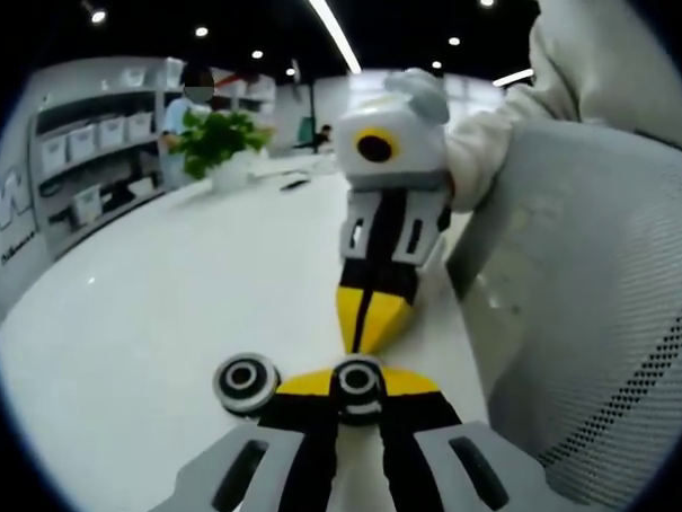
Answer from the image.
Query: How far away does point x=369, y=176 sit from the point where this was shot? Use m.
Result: 0.17 metres
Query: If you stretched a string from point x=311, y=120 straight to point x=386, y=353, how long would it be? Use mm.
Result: 2069 millimetres
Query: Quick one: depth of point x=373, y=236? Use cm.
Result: 17 centimetres
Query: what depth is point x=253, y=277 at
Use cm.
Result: 25 centimetres
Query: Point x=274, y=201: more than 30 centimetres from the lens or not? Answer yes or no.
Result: Yes
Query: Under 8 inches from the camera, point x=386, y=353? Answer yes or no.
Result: Yes
